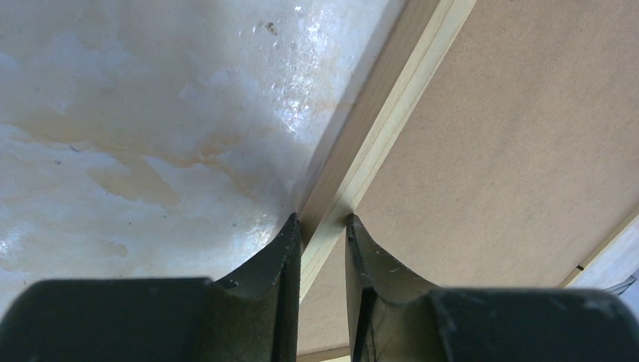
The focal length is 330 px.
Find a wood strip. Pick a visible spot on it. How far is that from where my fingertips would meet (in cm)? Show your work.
Where the fingertips would meet: at (324, 223), depth ≈ 14.9 cm
Wood strip: at (431, 19), depth ≈ 11.1 cm
Ahead = object depth - fingertip depth = 11.1 - 14.9 = -3.8 cm
Right of the fingertips ≈ 3.7 cm
Down from the fingertips ≈ -7.5 cm
Straight-line distance = √(ahead² + right² + down²) = √((-3.8)² + 3.7² + (-7.5)²) = 9.2 cm
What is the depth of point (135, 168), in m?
0.11
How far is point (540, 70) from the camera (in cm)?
16.1
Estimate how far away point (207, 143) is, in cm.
11.3
